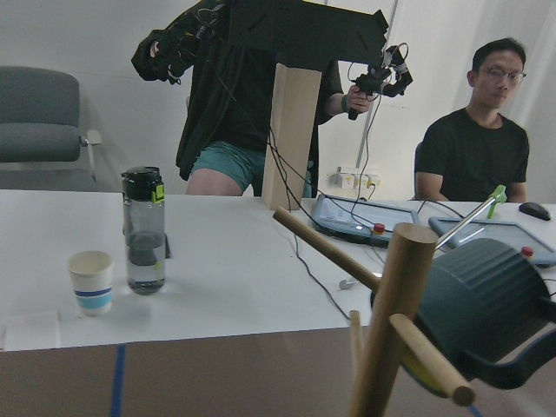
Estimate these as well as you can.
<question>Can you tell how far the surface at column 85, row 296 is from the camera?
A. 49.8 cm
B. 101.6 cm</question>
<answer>A.</answer>
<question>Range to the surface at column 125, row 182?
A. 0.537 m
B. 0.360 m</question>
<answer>A.</answer>
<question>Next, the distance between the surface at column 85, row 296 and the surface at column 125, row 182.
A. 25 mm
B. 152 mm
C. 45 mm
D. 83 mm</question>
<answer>B.</answer>
